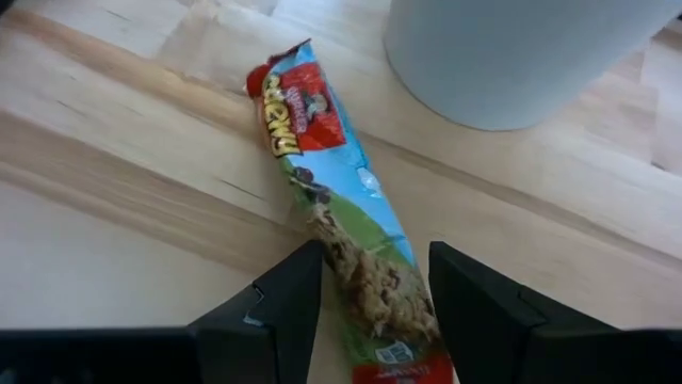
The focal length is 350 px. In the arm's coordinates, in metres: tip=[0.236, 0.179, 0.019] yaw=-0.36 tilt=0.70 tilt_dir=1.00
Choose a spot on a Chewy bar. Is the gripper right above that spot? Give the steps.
Chewy bar: pixel (389, 324)
Where the gripper would land: (375, 255)
Offset right in the image ≈ 0.002 m
Offset up in the image ≈ -0.020 m
Image right, in the arm's axes = (cos(yaw), sin(yaw)) = (cos(-0.36), sin(-0.36)) = (0.936, -0.352)
Image up, in the arm's axes = (-sin(yaw), cos(yaw)) = (0.352, 0.936)
Move = offset right × image right + offset up × image up = 0.002 × (0.936, -0.352) + (-0.020) × (0.352, 0.936) = (-0.005, -0.019) m
Target = tip + move = (0.236, 0.179) + (-0.005, -0.019) = (0.231, 0.160) m
Distance to move = √((-0.005)² + (-0.019)²) = 0.01965 m
Lined up (within 0.02 m)? 0.01965 < 0.02, so yes
